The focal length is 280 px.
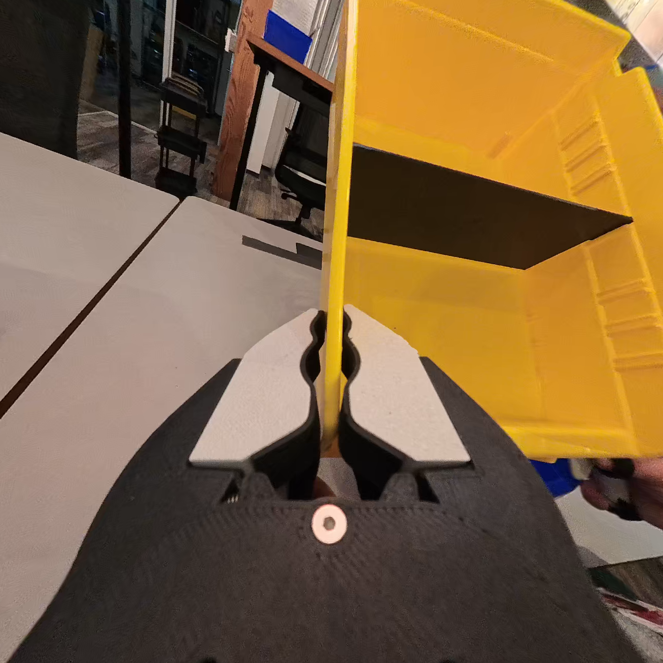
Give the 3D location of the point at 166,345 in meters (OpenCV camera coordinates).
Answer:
(-0.194, 0.017, 0.326)

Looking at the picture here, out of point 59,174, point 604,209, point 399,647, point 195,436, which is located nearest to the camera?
point 399,647

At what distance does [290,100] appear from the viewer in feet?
11.052

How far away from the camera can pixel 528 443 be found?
0.504ft

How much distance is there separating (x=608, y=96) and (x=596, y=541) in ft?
1.675

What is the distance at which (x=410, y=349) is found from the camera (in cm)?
9.7

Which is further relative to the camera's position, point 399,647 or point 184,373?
point 184,373

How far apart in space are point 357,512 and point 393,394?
0.035 meters

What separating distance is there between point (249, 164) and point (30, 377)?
13.590 ft

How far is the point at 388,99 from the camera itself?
0.235 metres

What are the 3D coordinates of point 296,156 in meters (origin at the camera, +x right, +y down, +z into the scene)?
(-0.270, -1.345, 2.143)

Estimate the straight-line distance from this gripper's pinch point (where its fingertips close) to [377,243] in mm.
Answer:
100

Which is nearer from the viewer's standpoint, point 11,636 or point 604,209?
point 11,636

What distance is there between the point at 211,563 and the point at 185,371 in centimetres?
30.3

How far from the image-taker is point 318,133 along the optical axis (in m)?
2.094

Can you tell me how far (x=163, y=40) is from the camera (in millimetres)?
4076

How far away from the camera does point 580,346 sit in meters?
0.202

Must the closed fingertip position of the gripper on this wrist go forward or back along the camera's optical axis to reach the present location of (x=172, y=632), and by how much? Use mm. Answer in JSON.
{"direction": "back", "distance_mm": 105}

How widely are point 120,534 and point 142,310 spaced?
1.202 ft

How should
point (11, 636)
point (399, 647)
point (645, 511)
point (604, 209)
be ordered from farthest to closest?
point (645, 511), point (604, 209), point (11, 636), point (399, 647)

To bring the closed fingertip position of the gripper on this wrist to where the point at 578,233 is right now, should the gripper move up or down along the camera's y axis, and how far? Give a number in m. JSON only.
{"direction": "up", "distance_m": 0.059}

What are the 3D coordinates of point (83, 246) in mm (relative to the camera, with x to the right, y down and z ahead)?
(-360, -124, 403)

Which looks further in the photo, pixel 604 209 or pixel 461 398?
pixel 604 209

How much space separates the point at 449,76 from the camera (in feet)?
0.732

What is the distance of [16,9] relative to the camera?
628mm

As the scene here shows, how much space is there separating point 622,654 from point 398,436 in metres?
0.043

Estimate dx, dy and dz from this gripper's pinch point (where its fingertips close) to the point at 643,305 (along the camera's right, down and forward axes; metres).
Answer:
(0.195, -0.006, 0.032)
